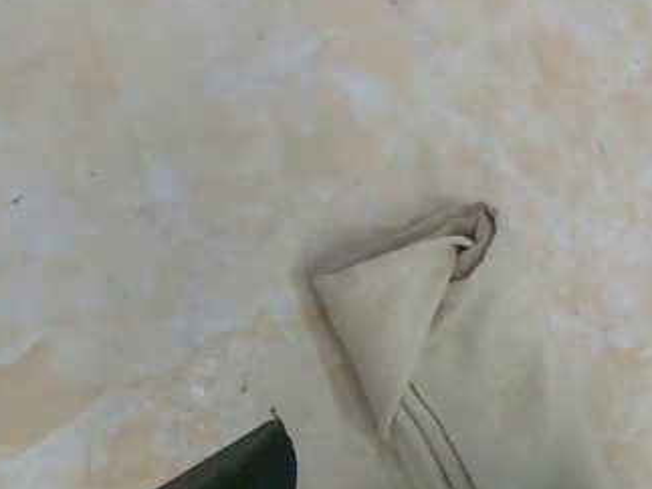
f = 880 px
Operator: Does the surface at <162, 397> lie beyond 0.1 metres of the camera?
Robot: Yes
Operator: The surface at <616, 237> or the surface at <83, 427>: which one is nearer the camera?
Robot: surface at <83, 427>
Operator: How far away does the surface at <188, 235> sit from the point where this was shot? Give it in meters. No need to be exact.
Robot: 0.31
Operator: In this image, is the surface at <277, 3> over 0.2 metres away from the camera?
Robot: Yes
Operator: Let me know the depth of the surface at <35, 110>. Give it in meters. No need to be exact.
Robot: 0.29
Operator: What is the depth value of the surface at <511, 247>? Give it in meters. No need to be exact.
Robot: 0.38
Operator: What distance separates the surface at <188, 235> from the surface at <616, 237>? Give it in meters. No need to be exact.
Robot: 0.22
